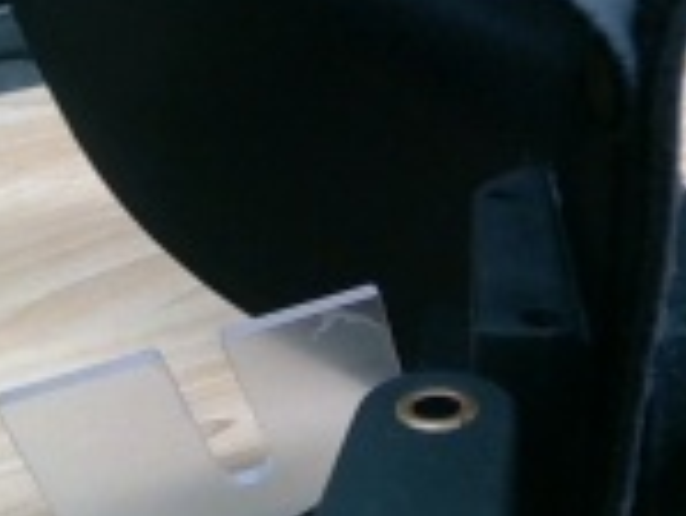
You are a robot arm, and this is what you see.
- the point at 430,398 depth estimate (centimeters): 7.6
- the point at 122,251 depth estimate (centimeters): 30.3
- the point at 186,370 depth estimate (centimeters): 26.4
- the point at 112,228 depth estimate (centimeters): 31.1
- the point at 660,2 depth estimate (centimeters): 6.8
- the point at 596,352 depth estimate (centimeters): 7.8
